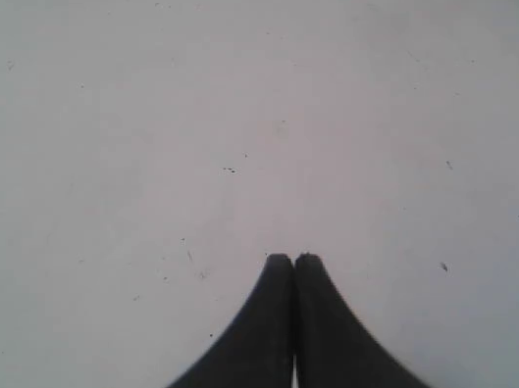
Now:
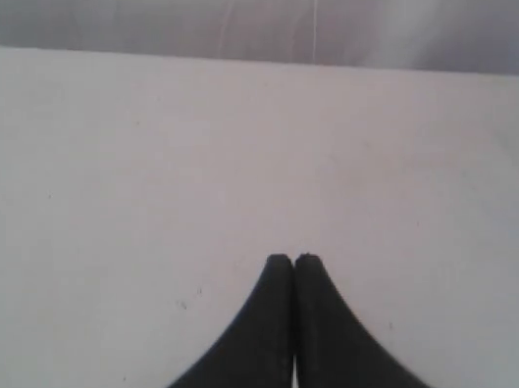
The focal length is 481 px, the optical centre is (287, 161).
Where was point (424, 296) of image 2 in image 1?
[482, 127]
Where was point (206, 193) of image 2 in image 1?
[235, 57]
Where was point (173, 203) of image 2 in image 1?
[202, 71]
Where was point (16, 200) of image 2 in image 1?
[45, 89]
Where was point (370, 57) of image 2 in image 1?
out of view
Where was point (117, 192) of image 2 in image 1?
[143, 68]
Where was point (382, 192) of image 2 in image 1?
[427, 27]
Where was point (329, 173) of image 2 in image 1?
[365, 17]
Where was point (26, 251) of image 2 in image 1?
[66, 135]
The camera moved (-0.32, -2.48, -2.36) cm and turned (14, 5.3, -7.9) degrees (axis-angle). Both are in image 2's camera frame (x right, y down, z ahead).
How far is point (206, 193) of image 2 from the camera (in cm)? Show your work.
Match in image 1: (235, 57)
Lens distortion: small
Without the rotation = (235, 57) rotated by (-14, -5.3, 7.9) degrees = (198, 166)
Disparity in y = 166 - 193 = -27 px
Pixels from centre = 166 - 161 = 5 px
Depth = (focal length * move down - pixels from centre * move ahead) / disparity = (481 * (-2.48) - 5 * (-2.36)) / (-27) = (-1192.88 - (-11.8)) / (-27) = -1181.08 / (-27) = 43.7 cm
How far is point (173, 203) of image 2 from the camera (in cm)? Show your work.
Match in image 1: (202, 71)
Lens distortion: small
Without the rotation = (202, 71) rotated by (-14, -5.3, 7.9) degrees = (162, 175)
Disparity in y = 175 - 203 = -28 px
Pixels from centre = 175 - 161 = 14 px
Depth = (focal length * move down - pixels from centre * move ahead) / disparity = (481 * (-2.48) - 14 * (-2.36)) / (-28) = (-1192.88 - (-33.04)) / (-28) = -1159.84 / (-28) = 41.4 cm
